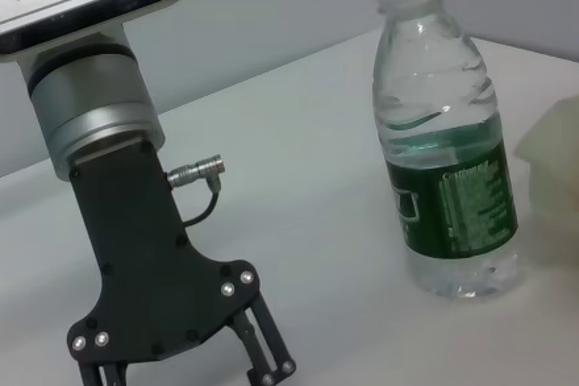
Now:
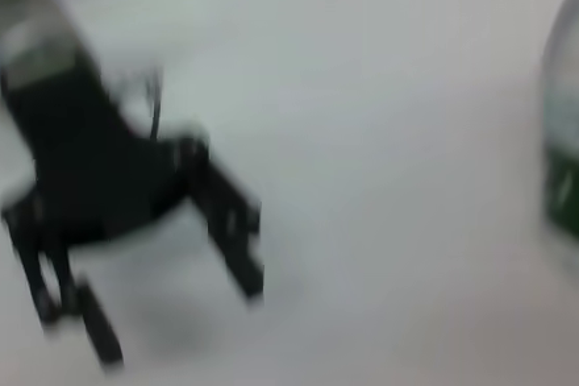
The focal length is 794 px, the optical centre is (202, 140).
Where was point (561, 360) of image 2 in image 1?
[451, 353]
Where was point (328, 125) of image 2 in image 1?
[222, 244]
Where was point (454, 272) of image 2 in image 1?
[351, 316]
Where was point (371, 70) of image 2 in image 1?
[250, 200]
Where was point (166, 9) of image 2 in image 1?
[60, 197]
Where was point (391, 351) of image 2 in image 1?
[310, 383]
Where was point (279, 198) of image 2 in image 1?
hidden
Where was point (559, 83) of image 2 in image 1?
[386, 119]
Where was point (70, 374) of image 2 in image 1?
out of view
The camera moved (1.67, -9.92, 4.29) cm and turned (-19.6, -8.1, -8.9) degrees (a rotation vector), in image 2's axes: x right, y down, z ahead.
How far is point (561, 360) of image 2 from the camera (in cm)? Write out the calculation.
Same point in image 1: (451, 353)
Lens distortion: small
With the camera's turn undone = (451, 353) rotated by (19.6, 8.1, 8.9) degrees = (552, 126)
Parallax in y = 126 − 360 = -234 px
Pixels from centre = 126 − 140 = -14 px
Depth = (focal length × move down − pixels from centre × move ahead) / parallax = (794 × (-9.92) − (-14) × 4.29) / (-234) = (-7876.48 − (-60.06)) / (-234) = -7816.42 / (-234) = 33.4 cm
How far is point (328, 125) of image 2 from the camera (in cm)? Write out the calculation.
Same point in image 1: (222, 244)
Lens distortion: small
With the camera's turn undone = (222, 244) rotated by (19.6, 8.1, 8.9) degrees = (342, -20)
Parallax in y = -20 − 125 = -145 px
Pixels from centre = -20 − 140 = -160 px
Depth = (focal length × move down − pixels from centre × move ahead) / parallax = (794 × (-9.92) − (-160) × 4.29) / (-145) = (-7876.48 − (-686.4)) / (-145) = -7190.08 / (-145) = 49.6 cm
